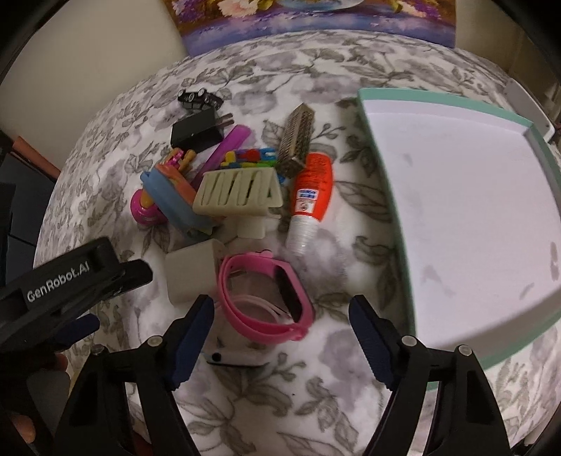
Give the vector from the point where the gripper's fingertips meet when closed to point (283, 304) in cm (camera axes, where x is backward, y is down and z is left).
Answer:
(-1.2, 0.6, -0.1)

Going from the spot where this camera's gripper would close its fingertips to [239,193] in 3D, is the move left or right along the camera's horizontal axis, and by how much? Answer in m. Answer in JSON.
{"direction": "left", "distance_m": 0.024}

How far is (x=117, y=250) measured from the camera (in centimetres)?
19.5

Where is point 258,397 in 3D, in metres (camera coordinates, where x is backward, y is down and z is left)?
(-0.123, 0.111, 0.015)

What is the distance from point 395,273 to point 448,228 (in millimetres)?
58

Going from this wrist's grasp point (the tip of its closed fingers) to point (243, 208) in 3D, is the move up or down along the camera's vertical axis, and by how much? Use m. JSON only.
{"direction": "up", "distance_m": 0.055}

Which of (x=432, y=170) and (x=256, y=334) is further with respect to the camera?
(x=432, y=170)

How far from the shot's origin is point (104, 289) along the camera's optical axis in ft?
0.29

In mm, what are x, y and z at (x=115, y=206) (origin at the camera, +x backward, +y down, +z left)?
(-219, -45, 213)

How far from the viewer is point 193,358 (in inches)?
3.01

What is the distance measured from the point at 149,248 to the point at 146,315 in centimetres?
6.5

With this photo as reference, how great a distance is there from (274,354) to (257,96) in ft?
0.85

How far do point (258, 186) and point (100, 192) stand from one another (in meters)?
0.30

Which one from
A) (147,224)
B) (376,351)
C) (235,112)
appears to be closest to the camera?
(376,351)

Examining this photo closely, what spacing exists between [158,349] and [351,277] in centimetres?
11.8

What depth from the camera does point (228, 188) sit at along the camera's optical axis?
12.5 cm

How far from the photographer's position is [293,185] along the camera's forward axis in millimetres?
162

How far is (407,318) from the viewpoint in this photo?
0.12m

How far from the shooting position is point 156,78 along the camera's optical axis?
1.133ft

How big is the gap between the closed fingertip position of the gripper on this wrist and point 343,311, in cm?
4.2

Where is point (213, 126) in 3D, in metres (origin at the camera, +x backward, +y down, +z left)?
(-0.178, -0.110, 0.063)

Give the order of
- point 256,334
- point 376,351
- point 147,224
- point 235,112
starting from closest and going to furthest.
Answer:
point 376,351 → point 256,334 → point 147,224 → point 235,112

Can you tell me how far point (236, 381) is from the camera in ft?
0.43

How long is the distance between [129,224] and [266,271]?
0.18 m

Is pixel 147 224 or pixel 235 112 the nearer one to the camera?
pixel 147 224

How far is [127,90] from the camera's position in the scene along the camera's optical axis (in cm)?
39.6

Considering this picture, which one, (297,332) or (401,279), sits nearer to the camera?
(297,332)
